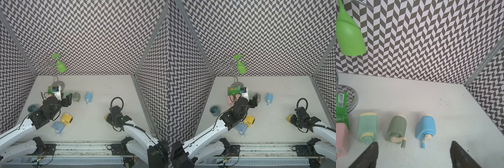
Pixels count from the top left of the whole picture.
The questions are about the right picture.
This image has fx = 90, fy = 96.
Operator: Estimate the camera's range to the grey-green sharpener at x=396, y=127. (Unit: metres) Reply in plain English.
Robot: 0.279 m from the camera.
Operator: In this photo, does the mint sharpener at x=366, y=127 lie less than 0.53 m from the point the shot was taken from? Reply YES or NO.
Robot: YES
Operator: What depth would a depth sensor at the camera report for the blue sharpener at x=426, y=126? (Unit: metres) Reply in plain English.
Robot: 0.330 m, roughly.
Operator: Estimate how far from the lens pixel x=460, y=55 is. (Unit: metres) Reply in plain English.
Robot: Somewhere near 0.681 m.
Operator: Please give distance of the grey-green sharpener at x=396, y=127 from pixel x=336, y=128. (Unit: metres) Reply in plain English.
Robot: Just about 0.160 m.
